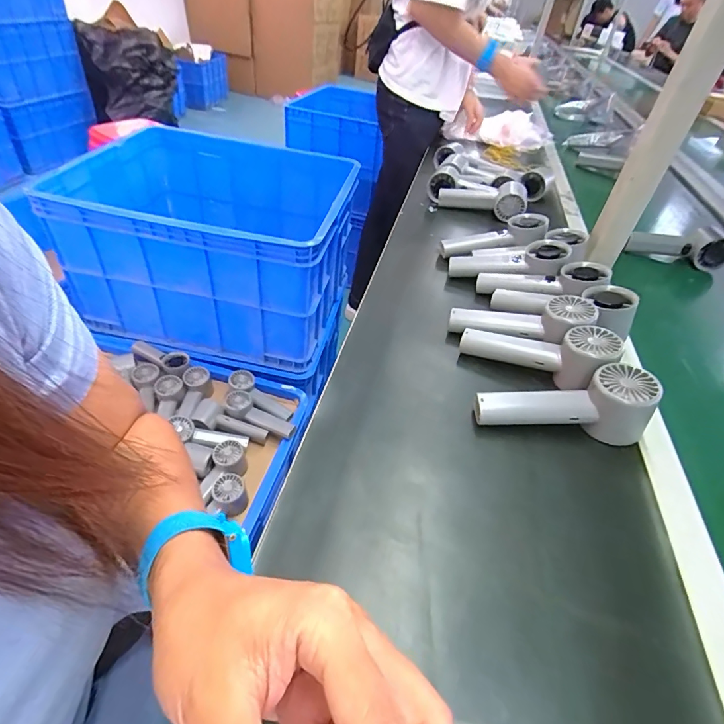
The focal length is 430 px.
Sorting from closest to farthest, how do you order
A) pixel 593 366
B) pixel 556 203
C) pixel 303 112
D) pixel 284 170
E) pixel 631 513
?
pixel 631 513 → pixel 593 366 → pixel 556 203 → pixel 284 170 → pixel 303 112

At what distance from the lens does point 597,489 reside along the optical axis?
1.231 ft

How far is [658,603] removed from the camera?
0.306 metres

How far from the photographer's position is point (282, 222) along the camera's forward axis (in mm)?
1245

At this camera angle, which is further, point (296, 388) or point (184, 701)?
point (296, 388)

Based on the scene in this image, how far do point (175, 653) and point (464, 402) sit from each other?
1.112 ft

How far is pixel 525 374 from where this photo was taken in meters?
0.475

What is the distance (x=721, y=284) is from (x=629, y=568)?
0.643 metres

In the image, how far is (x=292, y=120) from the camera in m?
1.535

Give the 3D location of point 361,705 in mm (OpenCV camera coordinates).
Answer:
(0, 101, 126)

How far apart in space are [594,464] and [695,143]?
213.0 cm

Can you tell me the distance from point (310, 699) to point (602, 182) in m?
1.314

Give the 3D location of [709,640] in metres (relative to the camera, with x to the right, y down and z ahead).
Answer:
(0.252, 0.202, 0.311)

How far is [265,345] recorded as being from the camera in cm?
99.4

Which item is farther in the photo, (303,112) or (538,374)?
(303,112)

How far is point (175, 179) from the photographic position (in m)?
1.244

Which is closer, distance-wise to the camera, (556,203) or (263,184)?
(556,203)

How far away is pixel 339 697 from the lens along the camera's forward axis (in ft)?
0.423

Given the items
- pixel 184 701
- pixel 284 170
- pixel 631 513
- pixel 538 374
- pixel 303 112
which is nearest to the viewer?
pixel 184 701

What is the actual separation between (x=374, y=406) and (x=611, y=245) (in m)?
0.426

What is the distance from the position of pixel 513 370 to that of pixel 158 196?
1222mm

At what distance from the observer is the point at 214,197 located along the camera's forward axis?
4.121 ft

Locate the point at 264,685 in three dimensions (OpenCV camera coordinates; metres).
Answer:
(-0.033, 0.109, 0.144)
